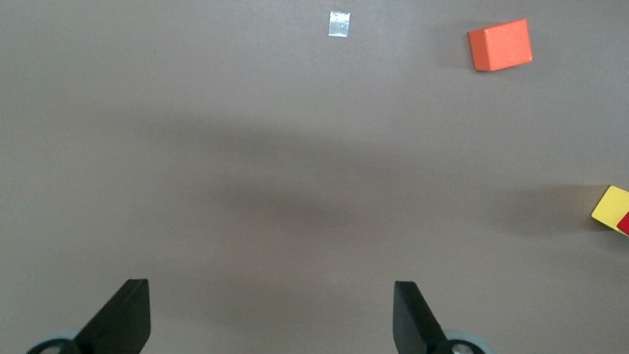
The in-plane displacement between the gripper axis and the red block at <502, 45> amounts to 9.5 in right and 5.3 in up.
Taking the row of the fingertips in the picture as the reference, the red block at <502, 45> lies above it.
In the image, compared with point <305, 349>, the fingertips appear higher.
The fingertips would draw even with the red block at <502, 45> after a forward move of 12.7 in.
